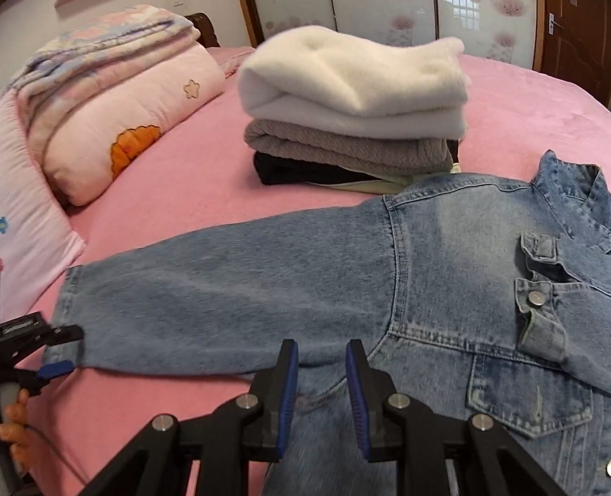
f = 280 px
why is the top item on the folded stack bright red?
It isn't red, the top item on the stack is white.
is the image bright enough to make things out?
Yes, the scene is evenly lit and the main items are clear.
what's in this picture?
A denim garment is spread on a pink bed with folded clothes and pillows behind it, and black gripper jaws are in the foreground.
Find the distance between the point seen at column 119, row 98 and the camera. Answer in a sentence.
Along the camera's viewing axis, the point seen at column 119, row 98 is 51.6 cm out.
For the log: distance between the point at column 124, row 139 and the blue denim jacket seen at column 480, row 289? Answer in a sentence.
The direct distance between the point at column 124, row 139 and the blue denim jacket seen at column 480, row 289 works out to 76.2 cm.
